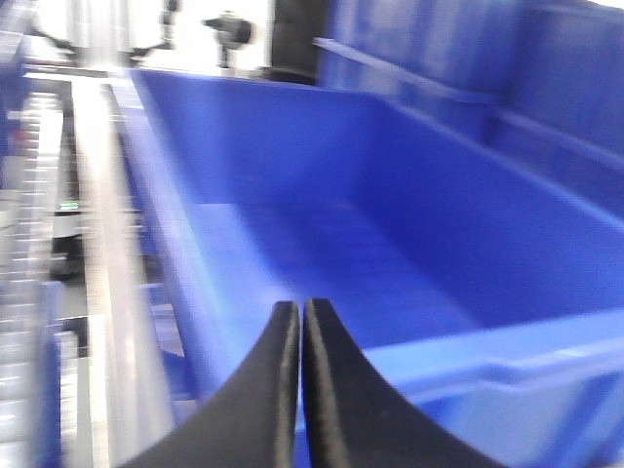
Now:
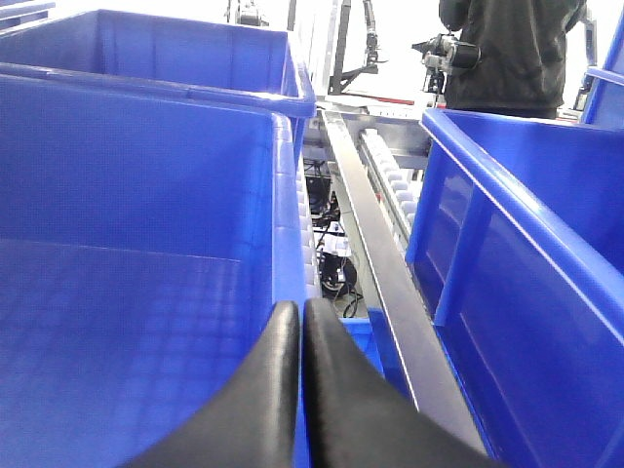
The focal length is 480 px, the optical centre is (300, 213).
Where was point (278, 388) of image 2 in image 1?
on the gripper
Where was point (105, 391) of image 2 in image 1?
out of view
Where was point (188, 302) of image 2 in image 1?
out of view
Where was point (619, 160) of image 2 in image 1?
[286, 109]
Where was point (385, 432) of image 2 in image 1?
on the gripper
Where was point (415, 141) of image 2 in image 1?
hidden
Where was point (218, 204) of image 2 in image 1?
out of view
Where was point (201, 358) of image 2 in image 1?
out of view
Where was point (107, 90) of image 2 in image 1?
out of view
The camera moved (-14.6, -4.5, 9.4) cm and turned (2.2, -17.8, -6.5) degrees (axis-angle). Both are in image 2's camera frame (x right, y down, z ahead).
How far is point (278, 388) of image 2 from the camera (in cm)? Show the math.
In image 1: it moves with the camera, so can't triangulate
Depth: about 7.8 cm
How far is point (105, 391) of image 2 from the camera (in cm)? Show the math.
In image 1: out of view, so can't triangulate
Depth: about 32.5 cm
